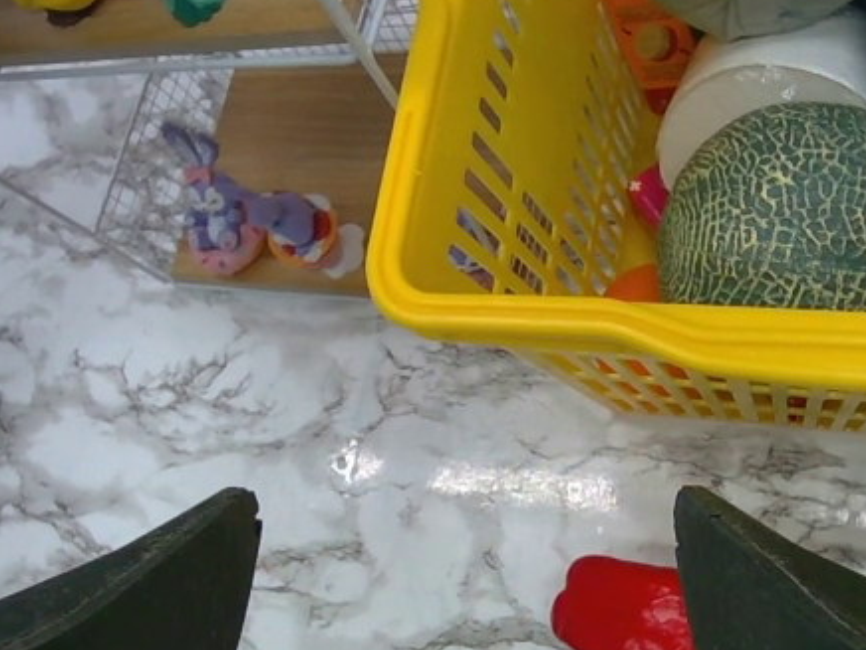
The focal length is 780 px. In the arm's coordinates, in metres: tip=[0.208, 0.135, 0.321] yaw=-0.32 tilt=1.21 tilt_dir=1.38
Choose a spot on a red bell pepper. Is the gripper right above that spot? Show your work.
Red bell pepper: at (618, 613)
Where the gripper would land: (646, 597)
Offset right in the picture: about -0.014 m
Offset up in the picture: about -0.007 m
Picture right, in the arm's axes = (cos(yaw), sin(yaw)) = (cos(-0.32), sin(-0.32)) = (0.949, -0.315)
Picture up, in the arm's axes = (-sin(yaw), cos(yaw)) = (0.315, 0.949)
Move = offset right * picture right + offset up * picture up = -0.014 * (0.949, -0.315) + (-0.007) * (0.315, 0.949) = (-0.015, -0.002) m
Goal = tip + move = (0.208, 0.135) + (-0.015, -0.002) = (0.193, 0.133) m
Distance to move = sqrt((-0.015)^2 + (-0.002)^2) = 0.015 m
Lined up (within 0.02 m)? 0.015 < 0.02, so yes
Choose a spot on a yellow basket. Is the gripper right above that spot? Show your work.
Yellow basket: at (525, 130)
Where the gripper would land: (646, 597)
Offset right in the picture: about -0.021 m
Offset up in the picture: about 0.186 m
Picture right, in the arm's axes = (cos(yaw), sin(yaw)) = (cos(-0.32), sin(-0.32)) = (0.949, -0.315)
Picture up, in the arm's axes = (-sin(yaw), cos(yaw)) = (0.315, 0.949)
Move = offset right * picture right + offset up * picture up = -0.021 * (0.949, -0.315) + 0.186 * (0.315, 0.949) = (0.039, 0.183) m
Goal = tip + move = (0.208, 0.135) + (0.039, 0.183) = (0.247, 0.318) m
Distance to move = sqrt(0.039^2 + 0.183^2) = 0.187 m
Lined up (within 0.02 m)? 0.187 >= 0.02, so no
